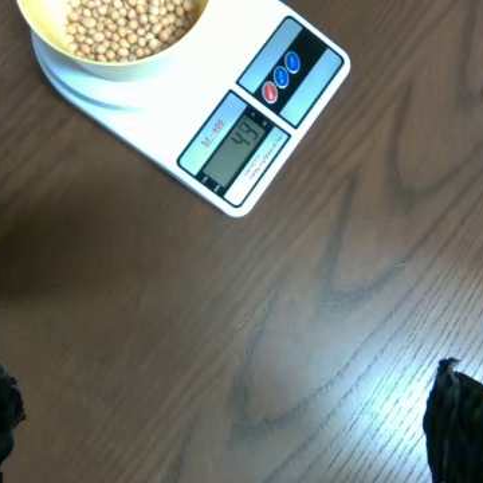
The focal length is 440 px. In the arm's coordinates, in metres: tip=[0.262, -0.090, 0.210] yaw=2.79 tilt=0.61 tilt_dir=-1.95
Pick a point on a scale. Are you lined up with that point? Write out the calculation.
Scale: pixel (262, 121)
Spot straight below the gripper: (218, 335)
Error right in the image ≈ 0.029 m
Error up in the image ≈ 0.152 m
Image right, in the arm's axes = (cos(yaw), sin(yaw)) = (cos(2.79), sin(2.79)) = (-0.939, 0.344)
Image up, in the arm's axes = (-sin(yaw), cos(yaw)) = (-0.344, -0.939)
Move = error right · image right + error up · image up = 0.029 · (-0.939, 0.344) + 0.152 · (-0.344, -0.939) = (-0.080, -0.133) m
New position = tip + move = (0.262, -0.090) + (-0.080, -0.133) = (0.182, -0.223) m
Distance to move = √((-0.080)² + (-0.133)²) = 0.155 m
Lined up (within 0.02 m)? 0.155 ≥ 0.02, so no
